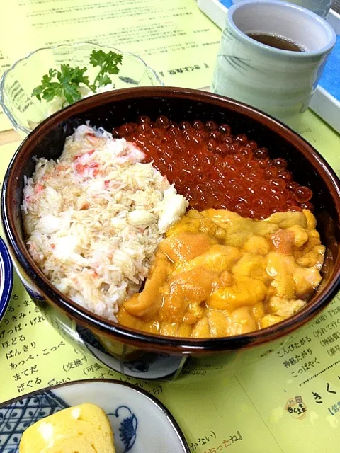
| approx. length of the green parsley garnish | 5.3 centimetres. |
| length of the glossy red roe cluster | 10.6 centimetres. |
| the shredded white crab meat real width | 7.0 centimetres. |
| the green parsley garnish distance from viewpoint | 35.1 centimetres. |
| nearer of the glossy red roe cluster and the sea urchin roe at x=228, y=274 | The sea urchin roe. |
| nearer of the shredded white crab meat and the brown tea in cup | The shredded white crab meat. |
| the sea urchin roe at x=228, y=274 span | 9.1 centimetres. |
